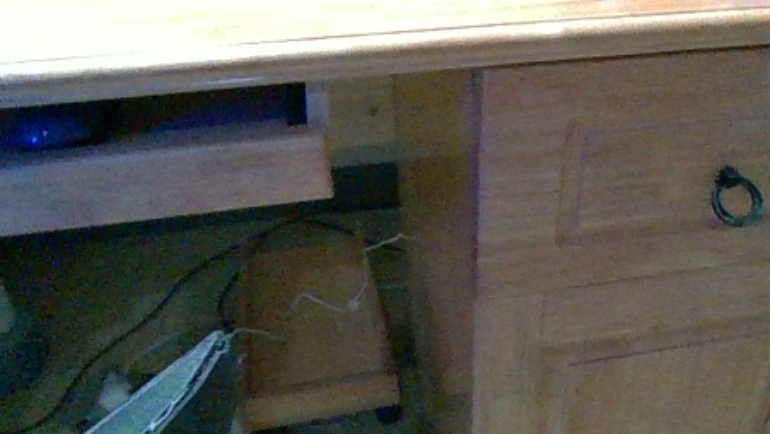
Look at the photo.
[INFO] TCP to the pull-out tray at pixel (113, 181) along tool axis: 270mm
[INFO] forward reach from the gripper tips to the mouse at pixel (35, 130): 281mm
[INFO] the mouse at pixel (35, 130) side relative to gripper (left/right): left
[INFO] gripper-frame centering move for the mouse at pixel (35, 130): left 250mm, down 87mm
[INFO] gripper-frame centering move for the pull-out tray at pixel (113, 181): left 206mm, down 114mm
